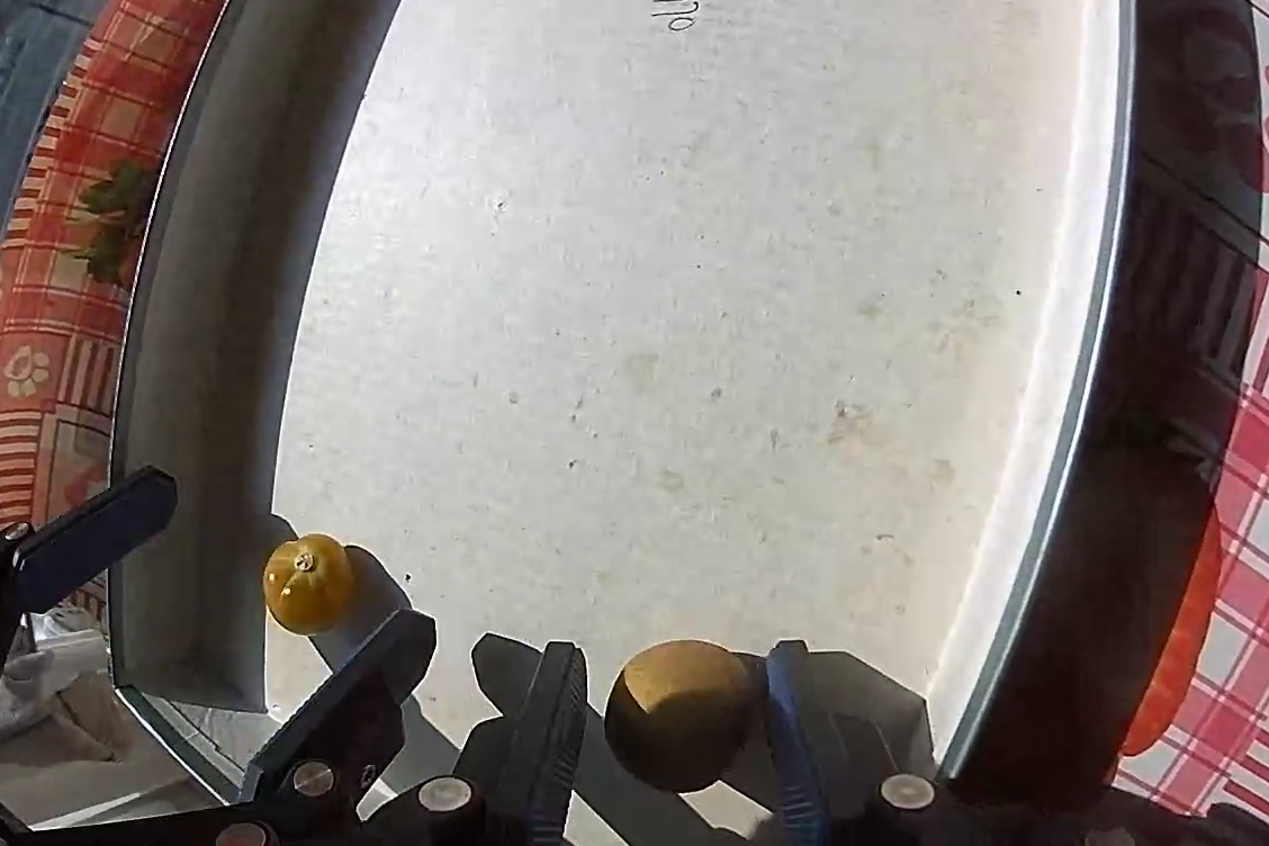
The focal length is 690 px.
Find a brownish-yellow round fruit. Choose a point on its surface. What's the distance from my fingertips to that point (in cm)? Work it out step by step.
Where the fingertips would meet: pixel (677, 680), depth ≈ 12.9 cm
Brownish-yellow round fruit: pixel (685, 698), depth ≈ 11.3 cm
Forward = object depth − fingertip depth = 11.3 − 12.9 = -1.6 cm
Right of the fingertips ≈ 0.1 cm
Down from the fingertips ≈ -0.1 cm
Distance = √(forward² + right² + down²) = √((-1.6)² + 0.1² + (-0.1)²) = 1.6 cm
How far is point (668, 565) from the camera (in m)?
0.131
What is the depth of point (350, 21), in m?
0.150
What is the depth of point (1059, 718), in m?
0.112
